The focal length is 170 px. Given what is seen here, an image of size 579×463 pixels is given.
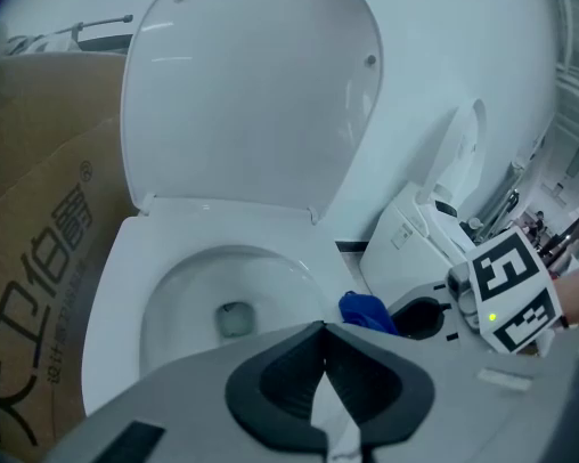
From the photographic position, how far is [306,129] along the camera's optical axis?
0.817ft

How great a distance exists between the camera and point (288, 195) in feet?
1.061

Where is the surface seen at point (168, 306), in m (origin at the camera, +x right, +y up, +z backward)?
(-0.208, -0.122, -0.253)

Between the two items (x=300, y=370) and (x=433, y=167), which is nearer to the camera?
(x=300, y=370)

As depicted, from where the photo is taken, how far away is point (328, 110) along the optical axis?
233 millimetres

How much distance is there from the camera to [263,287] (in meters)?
0.370

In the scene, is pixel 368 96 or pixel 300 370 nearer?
pixel 300 370

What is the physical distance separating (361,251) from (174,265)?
0.988 metres

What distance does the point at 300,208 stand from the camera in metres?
0.345

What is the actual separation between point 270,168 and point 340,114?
5.64 inches

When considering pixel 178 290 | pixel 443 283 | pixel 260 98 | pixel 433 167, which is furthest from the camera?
pixel 433 167

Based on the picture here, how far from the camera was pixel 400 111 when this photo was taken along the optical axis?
1.519 ft

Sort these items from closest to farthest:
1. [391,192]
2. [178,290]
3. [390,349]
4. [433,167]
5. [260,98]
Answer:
[390,349] → [260,98] → [178,290] → [433,167] → [391,192]

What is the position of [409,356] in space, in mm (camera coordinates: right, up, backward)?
(49, -54, -52)

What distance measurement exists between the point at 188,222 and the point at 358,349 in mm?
271

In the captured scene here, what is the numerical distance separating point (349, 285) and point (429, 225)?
1.677 feet

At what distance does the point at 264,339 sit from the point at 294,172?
0.266 metres

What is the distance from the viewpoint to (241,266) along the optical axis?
355 millimetres

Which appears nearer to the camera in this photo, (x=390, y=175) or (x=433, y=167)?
(x=433, y=167)

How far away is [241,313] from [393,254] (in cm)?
65.3

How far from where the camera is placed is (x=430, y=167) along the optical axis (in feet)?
2.171

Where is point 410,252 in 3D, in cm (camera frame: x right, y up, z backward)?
(48.8, -8.4, -58.8)

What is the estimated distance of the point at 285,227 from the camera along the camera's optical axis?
1.011ft
